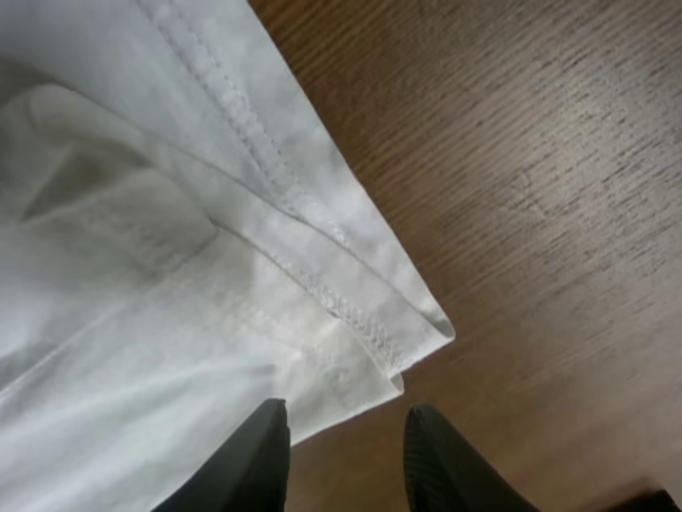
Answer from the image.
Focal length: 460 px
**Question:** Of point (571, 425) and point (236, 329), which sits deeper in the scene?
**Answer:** My answer is point (571, 425).

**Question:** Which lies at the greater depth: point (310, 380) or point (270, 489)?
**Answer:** Point (310, 380) is further away.

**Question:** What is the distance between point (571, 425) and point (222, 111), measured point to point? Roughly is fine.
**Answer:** 8 inches

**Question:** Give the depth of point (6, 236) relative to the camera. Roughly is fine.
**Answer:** The camera is 5 inches from point (6, 236).

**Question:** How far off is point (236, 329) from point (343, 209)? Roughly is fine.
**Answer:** Roughly 2 inches.

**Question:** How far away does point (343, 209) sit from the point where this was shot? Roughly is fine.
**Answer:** Depth: 5 inches.

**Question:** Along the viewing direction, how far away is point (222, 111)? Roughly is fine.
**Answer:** Looks like 5 inches.

